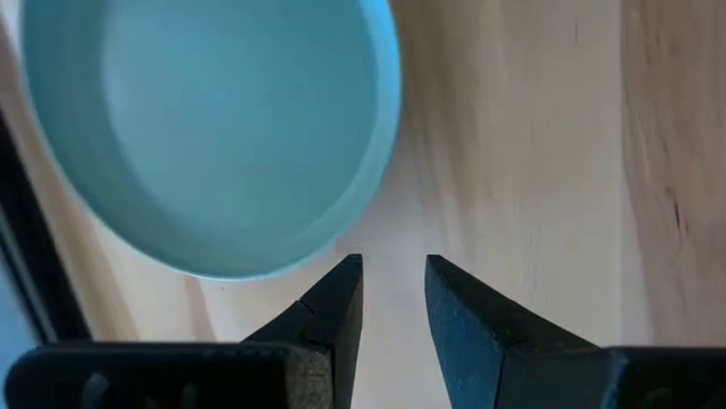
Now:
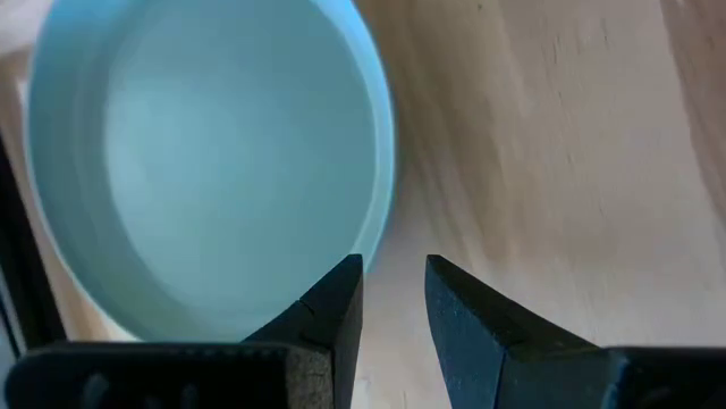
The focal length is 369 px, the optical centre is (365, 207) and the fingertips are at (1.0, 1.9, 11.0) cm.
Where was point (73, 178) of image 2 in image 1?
[71, 104]
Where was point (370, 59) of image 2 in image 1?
[381, 21]
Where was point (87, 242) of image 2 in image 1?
[90, 167]
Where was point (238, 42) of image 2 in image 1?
out of view
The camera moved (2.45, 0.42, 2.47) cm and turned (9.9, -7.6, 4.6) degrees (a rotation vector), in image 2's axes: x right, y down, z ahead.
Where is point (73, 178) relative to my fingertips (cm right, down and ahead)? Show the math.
Same point in image 1: (71, 104)
Lens distortion: small
Corrected for the turn = (71, 104) rotated by (-9.9, 7.6, -4.6) degrees = (146, 195)
Shift in x = 146 − 73 = 73 px
Pixels from centre = 146 − 365 = -219 px
Depth = (focal length × move right − pixels from centre × move ahead) ÷ shift = (369 × 2.45 − (-219) × 2.47) ÷ 73 = (904.05 − (-540.93)) ÷ 73 = 1444.98 ÷ 73 = 19.8 cm
Right of the camera ≈ -16.0 cm
Down from the camera ≈ -1.5 cm
Offset = (right, down, depth) − fingertips = (-16.0, -1.5, 19.8) − (1.0, 1.9, 11.0) = (-17.0, -3.4, 8.8) cm
Between the fingers? no
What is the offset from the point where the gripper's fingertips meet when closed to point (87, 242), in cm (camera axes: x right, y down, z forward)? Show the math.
Same point in image 1: (90, 167)
Lens distortion: small
Corrected for the turn = (90, 167) rotated by (-9.9, 7.6, -4.6) degrees = (160, 250)
Shift in x = 160 − 87 = 73 px
Pixels from centre = 160 − 365 = -205 px
Depth = (focal length × move right − pixels from centre × move ahead) ÷ shift = (369 × 2.45 − (-205) × 2.47) ÷ 73 = (904.05 − (-506.35)) ÷ 73 = 1410.4 ÷ 73 = 19.3 cm
Right of the camera ≈ -14.7 cm
Down from the camera ≈ 1.9 cm
Offset = (right, down, depth) − fingertips = (-14.7, 1.9, 19.3) − (1.0, 1.9, 11.0) = (-15.7, 0.0, 8.3) cm
Between the fingers? no
